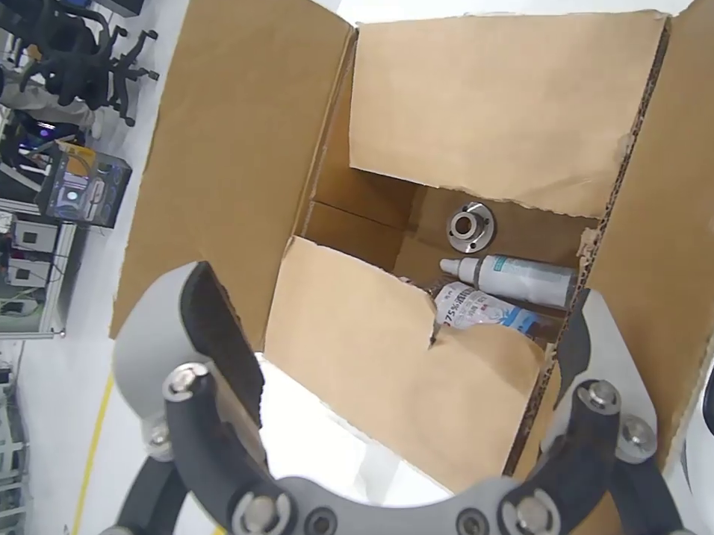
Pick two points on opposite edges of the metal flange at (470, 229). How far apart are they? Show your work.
True span: about 5.4 cm
Endpoints: (448, 239), (494, 219)
Span in the image = sqrt((494 - 448)^2 + (239 - 219)^2) = 50 px
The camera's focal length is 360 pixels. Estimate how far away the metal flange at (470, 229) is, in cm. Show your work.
Depth = focal length * true span / span in the image = 360 * 5.4 / 50 = 38.9 cm
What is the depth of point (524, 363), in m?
0.204
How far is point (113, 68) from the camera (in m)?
2.182
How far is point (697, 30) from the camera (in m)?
0.151
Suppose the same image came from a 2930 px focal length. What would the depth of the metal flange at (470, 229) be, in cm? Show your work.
Depth = focal length * true span / span in the image = 2930 * 5.4 / 50 = 316.4 cm
